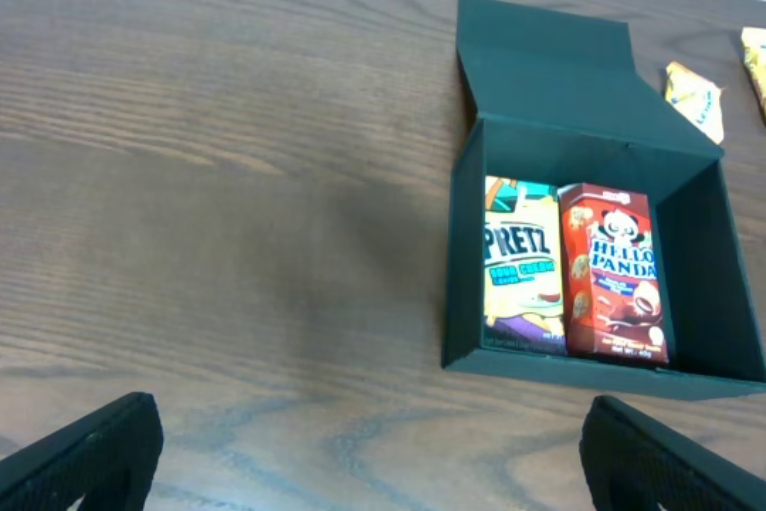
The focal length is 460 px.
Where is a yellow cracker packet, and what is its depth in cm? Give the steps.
Position in the image: (694, 94)
Endpoints: (667, 73), (721, 119)
Apparent size = √((721 - 667)² + (119 - 73)²) = 71 px
True size ≈ 7.0 cm
Depth = focal length · true size / apparent size = 460 · 7.0 / 71 = 45.4 cm
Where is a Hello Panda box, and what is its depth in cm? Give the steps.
Position in the image: (614, 331)
Endpoints: (564, 276), (658, 272)
Apparent size = √((658 - 564)² + (276 - 272)²) = 94 px
True size ≈ 7.1 cm
Depth = focal length · true size / apparent size = 460 · 7.1 / 94 = 34.7 cm
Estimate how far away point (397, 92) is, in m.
0.45
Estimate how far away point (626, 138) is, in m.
0.36
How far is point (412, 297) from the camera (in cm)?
37.3
